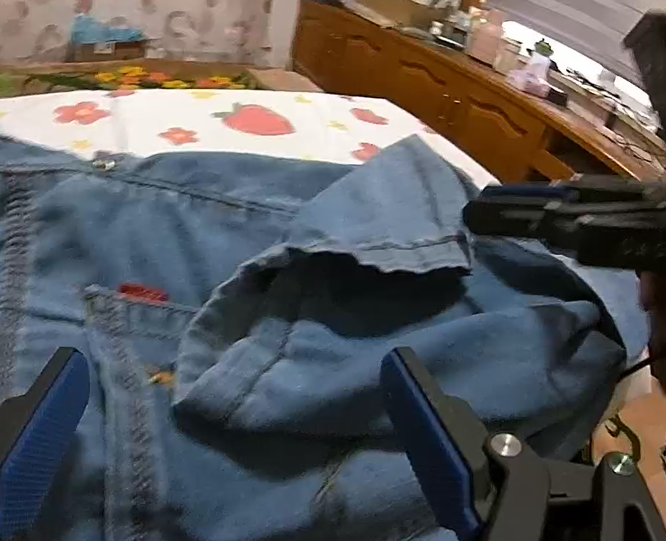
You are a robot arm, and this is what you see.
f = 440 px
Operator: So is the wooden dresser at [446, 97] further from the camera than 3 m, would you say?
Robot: no
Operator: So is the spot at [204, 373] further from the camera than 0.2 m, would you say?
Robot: no
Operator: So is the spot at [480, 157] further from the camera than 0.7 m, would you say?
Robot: yes
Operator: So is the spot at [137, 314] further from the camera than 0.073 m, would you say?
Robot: yes
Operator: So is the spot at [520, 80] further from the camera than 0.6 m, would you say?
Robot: yes
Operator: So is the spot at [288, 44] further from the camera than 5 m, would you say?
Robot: no
